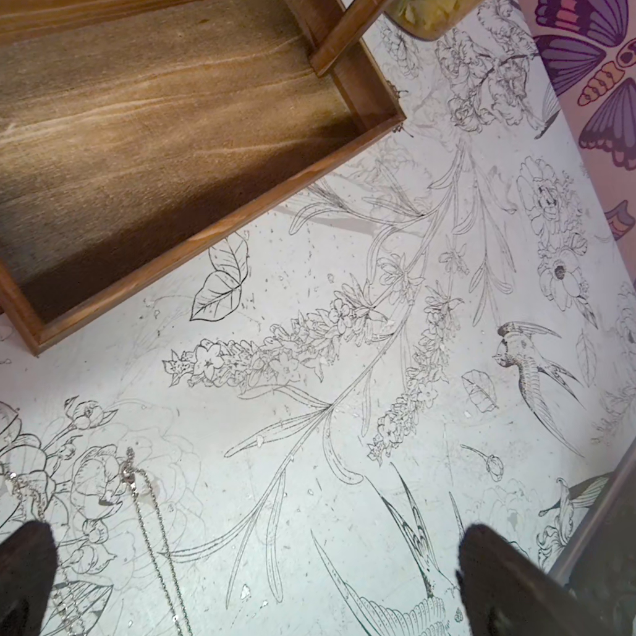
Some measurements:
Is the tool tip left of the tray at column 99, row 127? nope
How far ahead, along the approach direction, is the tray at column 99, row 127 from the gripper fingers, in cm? 20 centimeters
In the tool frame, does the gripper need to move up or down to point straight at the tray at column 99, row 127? up
